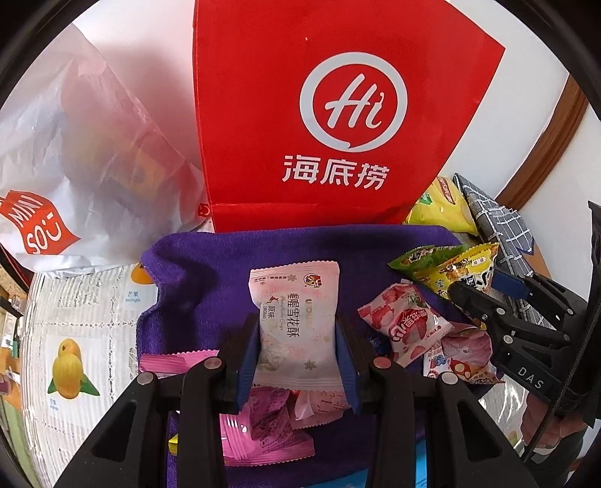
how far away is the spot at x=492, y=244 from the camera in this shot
12.6 cm
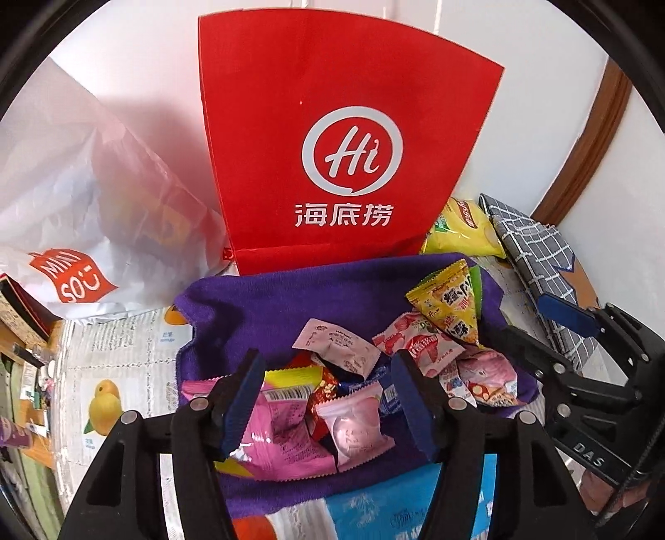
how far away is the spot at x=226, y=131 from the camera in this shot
14.4 cm
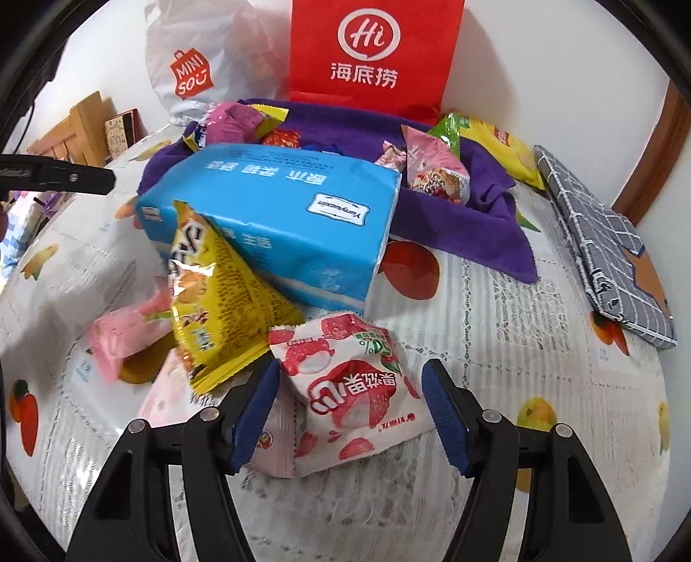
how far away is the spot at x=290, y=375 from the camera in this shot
10.3 cm
